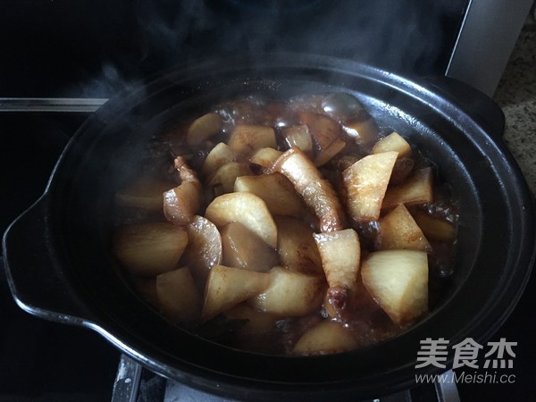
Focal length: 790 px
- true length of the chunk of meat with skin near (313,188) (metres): 0.054
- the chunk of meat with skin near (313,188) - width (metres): 0.017
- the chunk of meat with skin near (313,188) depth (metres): 0.444
